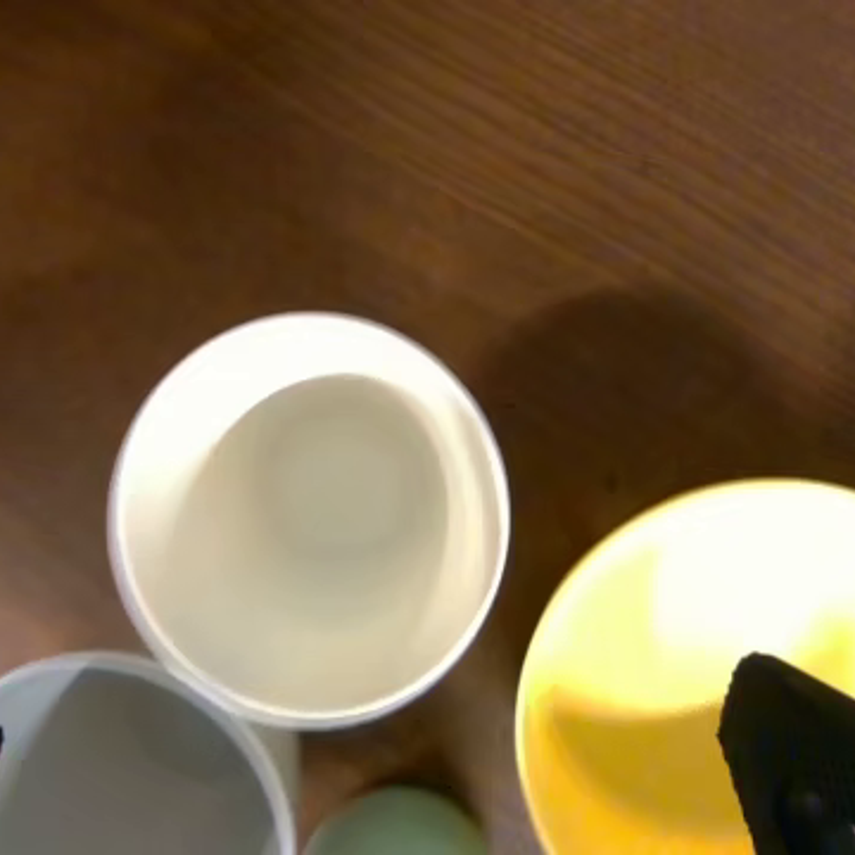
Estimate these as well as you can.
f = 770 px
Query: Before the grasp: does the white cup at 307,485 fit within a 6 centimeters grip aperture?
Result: no
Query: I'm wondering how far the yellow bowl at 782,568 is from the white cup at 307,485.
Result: Around 13.8 centimeters.
